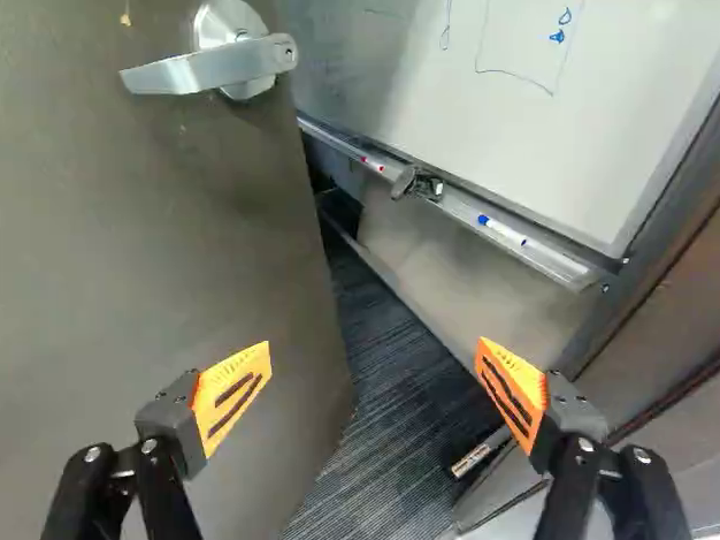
What's the z-distance of the surface at (209, 127) from the camera? No need to be exact.
about 12in
The surface at (132, 128) vs the surface at (342, 230): is the first one farther from the camera? (Y/N)
N
What's the range from the camera to the part-open door @ (139, 272)? No need to be exact.
about 11in
